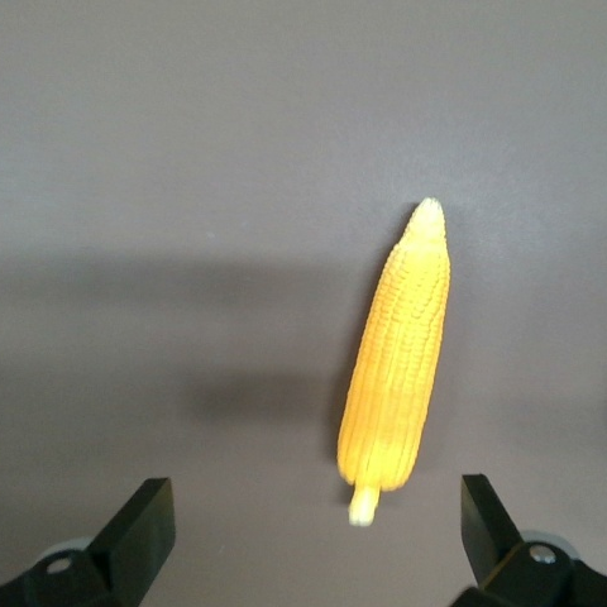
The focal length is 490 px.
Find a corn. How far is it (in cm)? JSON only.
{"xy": [396, 361], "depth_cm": 26.8}
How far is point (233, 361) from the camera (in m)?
0.313
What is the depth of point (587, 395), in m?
0.322
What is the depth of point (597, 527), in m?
0.335
